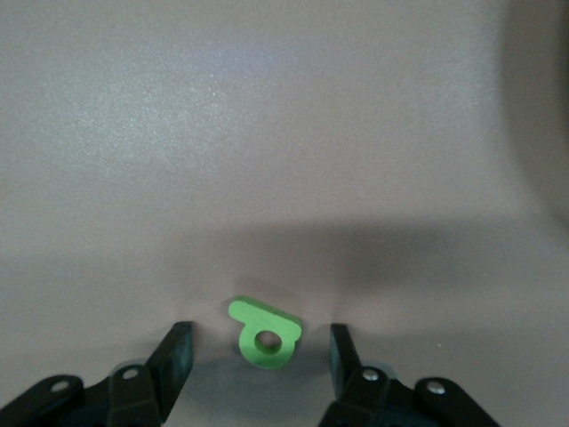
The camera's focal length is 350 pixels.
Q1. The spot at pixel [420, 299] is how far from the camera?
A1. 152 mm

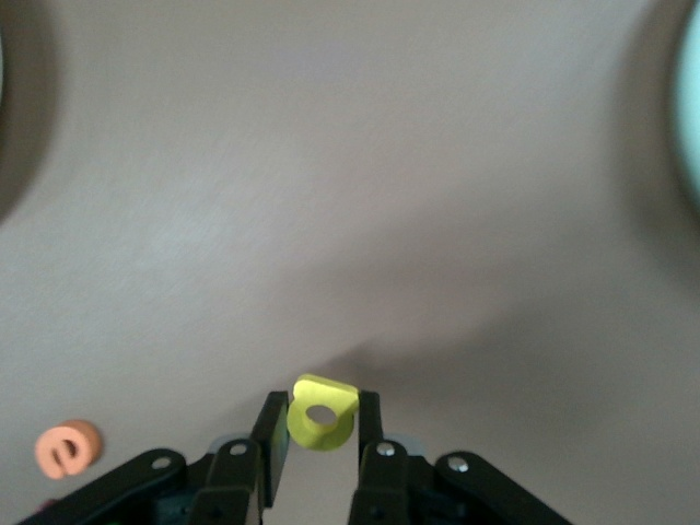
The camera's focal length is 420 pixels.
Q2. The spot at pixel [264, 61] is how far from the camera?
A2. 202 mm

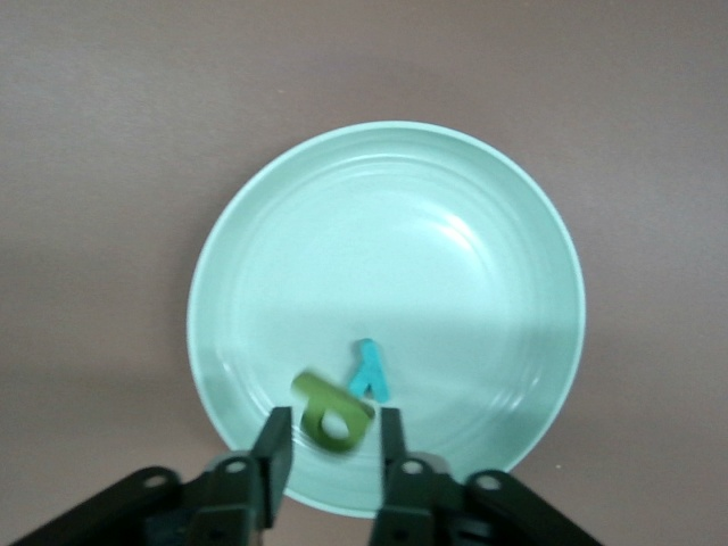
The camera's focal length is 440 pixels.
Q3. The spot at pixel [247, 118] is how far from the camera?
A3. 221 mm

